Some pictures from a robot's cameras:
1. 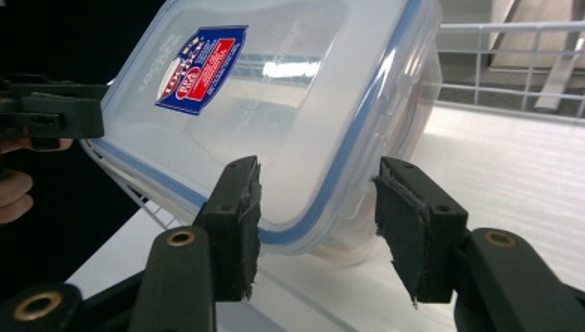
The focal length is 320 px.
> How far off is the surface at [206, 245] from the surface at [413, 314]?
296 millimeters.
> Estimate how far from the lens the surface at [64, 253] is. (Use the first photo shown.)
944 millimeters.
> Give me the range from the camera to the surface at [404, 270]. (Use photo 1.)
84 millimeters.
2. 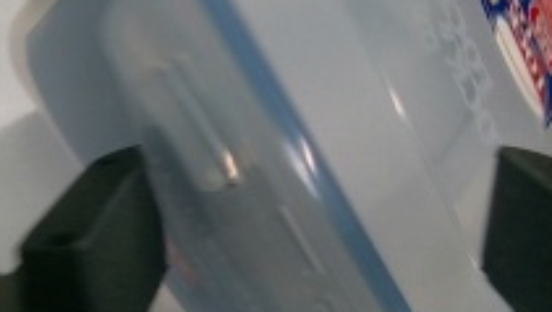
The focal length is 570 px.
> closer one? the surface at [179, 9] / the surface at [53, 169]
The surface at [179, 9].
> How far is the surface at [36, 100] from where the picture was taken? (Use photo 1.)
190 millimeters.
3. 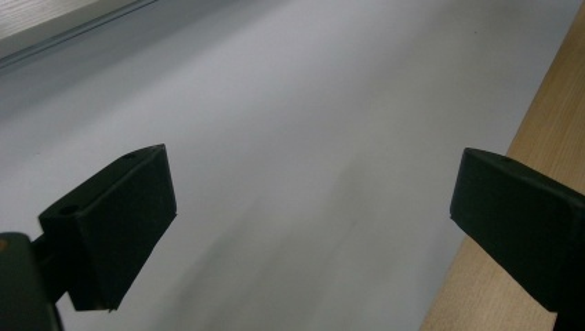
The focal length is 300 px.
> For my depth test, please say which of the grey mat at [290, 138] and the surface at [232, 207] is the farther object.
The grey mat at [290, 138].
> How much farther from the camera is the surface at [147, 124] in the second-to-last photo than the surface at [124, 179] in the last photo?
25 millimeters.
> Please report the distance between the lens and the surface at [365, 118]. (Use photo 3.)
177 millimeters.
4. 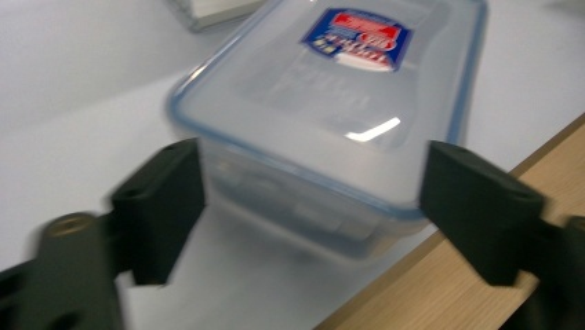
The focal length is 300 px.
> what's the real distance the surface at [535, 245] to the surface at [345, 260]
105 millimeters.
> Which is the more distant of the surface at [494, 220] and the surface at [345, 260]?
The surface at [345, 260].
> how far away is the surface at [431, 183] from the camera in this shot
94 millimeters.
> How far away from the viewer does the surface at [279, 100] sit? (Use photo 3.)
179 millimeters.
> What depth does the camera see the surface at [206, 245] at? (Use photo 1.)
62 millimeters.
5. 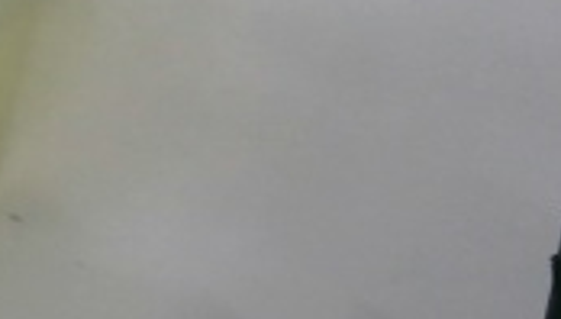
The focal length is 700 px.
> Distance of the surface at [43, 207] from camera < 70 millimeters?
No.
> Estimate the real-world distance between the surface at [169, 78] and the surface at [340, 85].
40 millimeters.
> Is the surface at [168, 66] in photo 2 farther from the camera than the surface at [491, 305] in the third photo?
No.
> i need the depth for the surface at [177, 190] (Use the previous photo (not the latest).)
83 millimeters.
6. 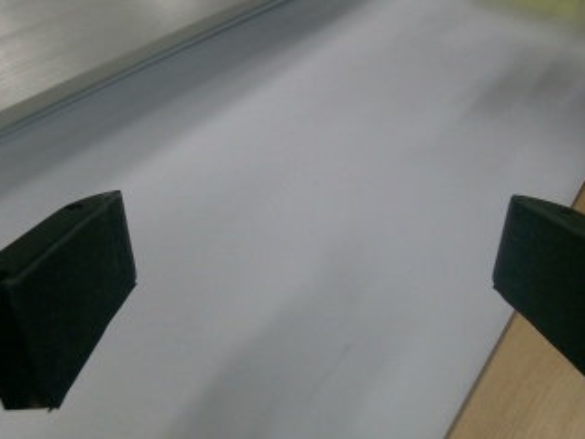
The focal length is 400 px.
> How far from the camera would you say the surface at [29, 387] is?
64 millimeters.
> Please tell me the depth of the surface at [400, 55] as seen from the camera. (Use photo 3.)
213 millimeters.
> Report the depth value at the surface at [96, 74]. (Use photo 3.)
178 millimeters.
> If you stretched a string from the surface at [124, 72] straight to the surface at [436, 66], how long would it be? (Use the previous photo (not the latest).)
72 millimeters.
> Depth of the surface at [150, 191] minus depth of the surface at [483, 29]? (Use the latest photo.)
-119 millimeters.
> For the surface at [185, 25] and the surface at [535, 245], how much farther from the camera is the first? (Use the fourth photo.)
213 millimeters.
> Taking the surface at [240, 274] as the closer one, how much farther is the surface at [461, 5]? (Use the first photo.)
1354 millimeters.
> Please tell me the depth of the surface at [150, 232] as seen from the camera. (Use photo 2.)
94 millimeters.
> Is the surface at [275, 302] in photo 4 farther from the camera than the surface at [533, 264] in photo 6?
Yes.
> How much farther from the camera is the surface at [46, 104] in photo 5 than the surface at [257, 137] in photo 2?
82 millimeters.
